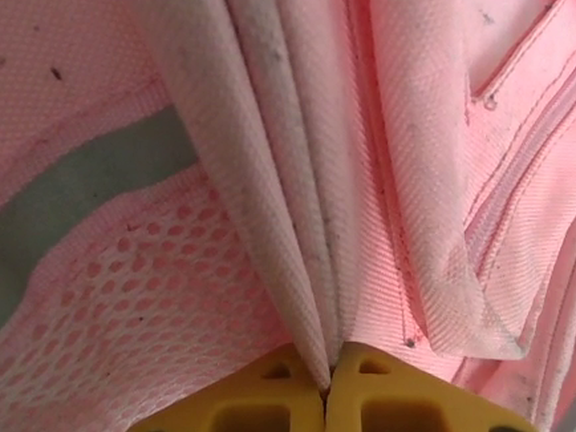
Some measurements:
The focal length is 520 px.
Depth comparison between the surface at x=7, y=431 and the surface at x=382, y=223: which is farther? the surface at x=382, y=223
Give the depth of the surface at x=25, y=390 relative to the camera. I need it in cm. 7.9 centimeters
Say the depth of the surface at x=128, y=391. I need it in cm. 8.8 centimeters
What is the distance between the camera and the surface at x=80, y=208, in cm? 7.6 centimeters
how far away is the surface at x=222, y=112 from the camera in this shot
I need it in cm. 6.7 centimeters
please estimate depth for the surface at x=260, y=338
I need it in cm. 9.0 centimeters
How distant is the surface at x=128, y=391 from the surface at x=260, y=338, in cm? 2.3 centimeters
